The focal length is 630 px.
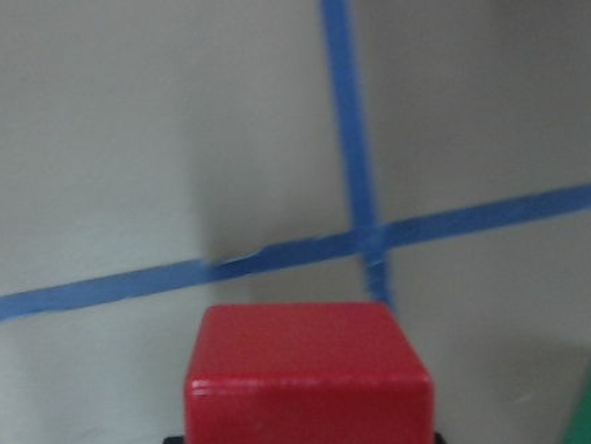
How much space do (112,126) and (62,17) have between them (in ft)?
0.137

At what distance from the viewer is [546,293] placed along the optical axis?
24.9cm

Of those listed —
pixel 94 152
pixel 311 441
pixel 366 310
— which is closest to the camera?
pixel 311 441

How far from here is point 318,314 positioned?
0.529 ft

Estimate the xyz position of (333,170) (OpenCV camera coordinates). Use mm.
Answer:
(14, -19, 237)

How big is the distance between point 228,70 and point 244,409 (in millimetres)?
141

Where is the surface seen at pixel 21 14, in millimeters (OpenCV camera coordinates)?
(-98, -74, 222)

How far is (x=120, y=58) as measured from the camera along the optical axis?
0.226 m

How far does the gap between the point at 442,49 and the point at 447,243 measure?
0.071 m

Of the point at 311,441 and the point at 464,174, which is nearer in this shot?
the point at 311,441

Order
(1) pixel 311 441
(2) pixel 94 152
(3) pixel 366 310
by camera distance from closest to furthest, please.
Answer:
1. (1) pixel 311 441
2. (3) pixel 366 310
3. (2) pixel 94 152

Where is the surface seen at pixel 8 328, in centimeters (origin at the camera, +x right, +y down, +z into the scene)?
(-11.0, 4.1, 23.5)

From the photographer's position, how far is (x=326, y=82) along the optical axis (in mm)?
233

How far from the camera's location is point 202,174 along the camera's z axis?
0.234 metres

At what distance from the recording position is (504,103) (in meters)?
0.239

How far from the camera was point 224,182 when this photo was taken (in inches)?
9.24

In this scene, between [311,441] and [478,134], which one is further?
[478,134]

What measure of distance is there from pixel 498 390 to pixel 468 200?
0.076 metres

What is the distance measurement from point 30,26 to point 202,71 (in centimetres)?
6.3

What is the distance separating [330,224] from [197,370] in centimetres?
12.1

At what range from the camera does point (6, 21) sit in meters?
0.222

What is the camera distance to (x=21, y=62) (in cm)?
22.4
